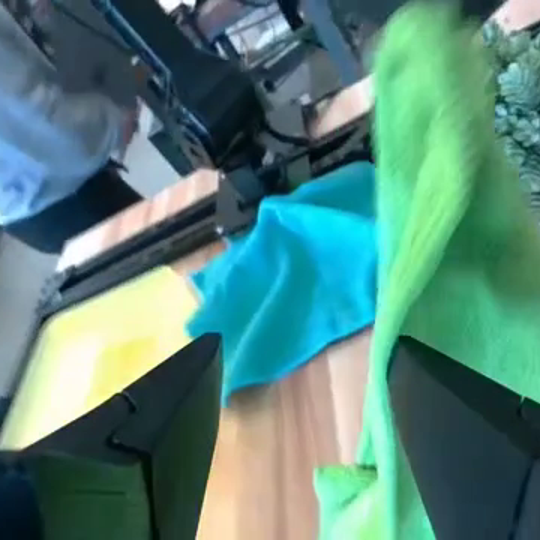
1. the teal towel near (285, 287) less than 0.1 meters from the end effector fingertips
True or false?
false
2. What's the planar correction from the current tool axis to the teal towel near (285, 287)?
right 0.002 meters and down 0.105 meters
